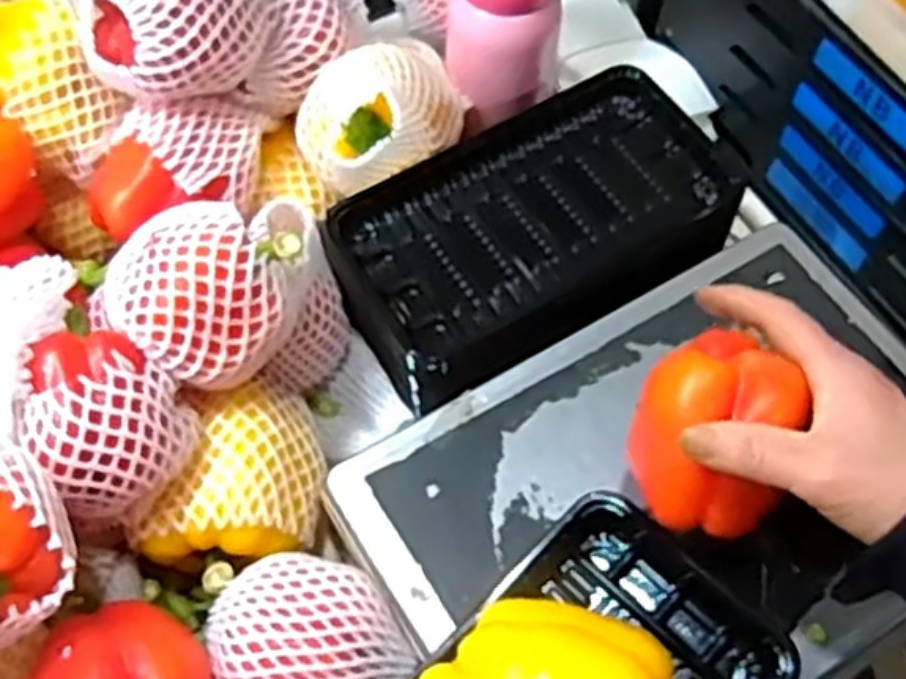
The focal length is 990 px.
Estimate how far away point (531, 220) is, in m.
0.61
